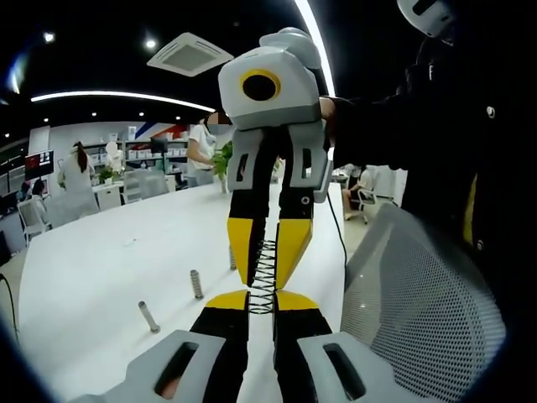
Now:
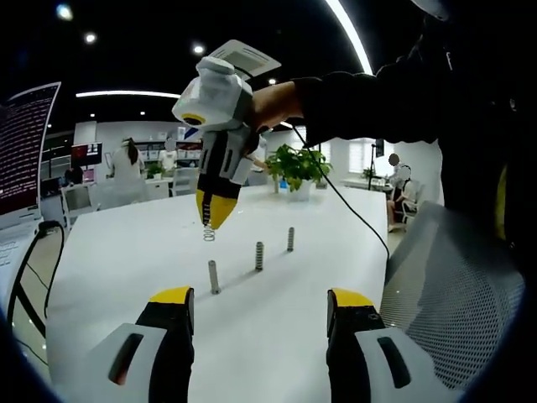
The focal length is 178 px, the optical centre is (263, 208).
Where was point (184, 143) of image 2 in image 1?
[134, 143]
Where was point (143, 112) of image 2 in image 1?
[94, 113]
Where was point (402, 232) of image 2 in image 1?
[359, 221]
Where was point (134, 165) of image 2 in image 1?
[84, 172]
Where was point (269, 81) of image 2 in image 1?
hidden
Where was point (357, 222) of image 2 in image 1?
hidden
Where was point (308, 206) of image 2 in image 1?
hidden
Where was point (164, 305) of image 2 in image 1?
on the gripper
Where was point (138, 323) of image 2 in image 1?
on the gripper
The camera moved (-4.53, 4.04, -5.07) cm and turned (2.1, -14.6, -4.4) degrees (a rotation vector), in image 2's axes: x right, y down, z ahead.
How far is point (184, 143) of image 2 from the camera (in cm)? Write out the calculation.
Same point in image 1: (134, 143)
Lens distortion: too large to triangulate
Estimated depth ≈ 511.9 cm
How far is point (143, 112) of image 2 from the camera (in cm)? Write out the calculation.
Same point in image 1: (94, 113)
Lens distortion: too large to triangulate
Estimated depth ≈ 389.9 cm
